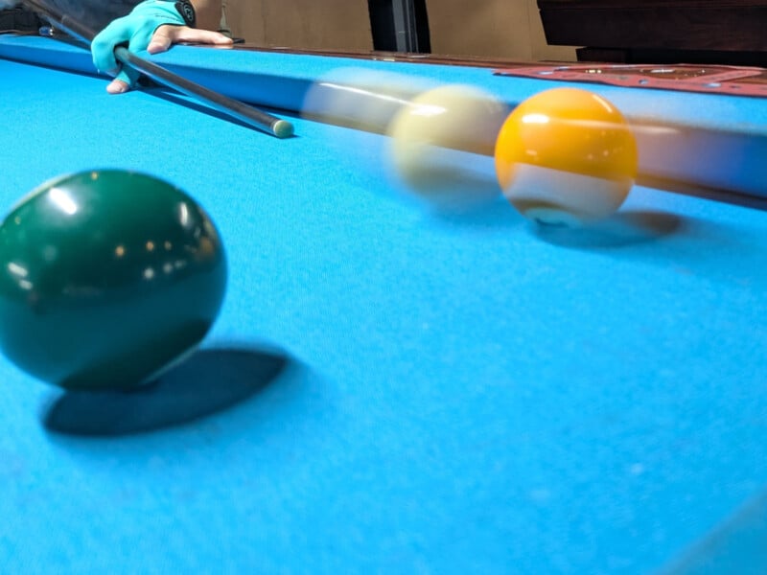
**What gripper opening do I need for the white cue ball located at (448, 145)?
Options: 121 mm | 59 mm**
59 mm

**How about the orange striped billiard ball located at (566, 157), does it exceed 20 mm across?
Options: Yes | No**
Yes

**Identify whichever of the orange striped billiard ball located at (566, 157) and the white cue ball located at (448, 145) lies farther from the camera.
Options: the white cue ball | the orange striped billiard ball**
the white cue ball

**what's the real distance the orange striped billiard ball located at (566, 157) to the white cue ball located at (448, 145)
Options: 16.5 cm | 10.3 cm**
16.5 cm

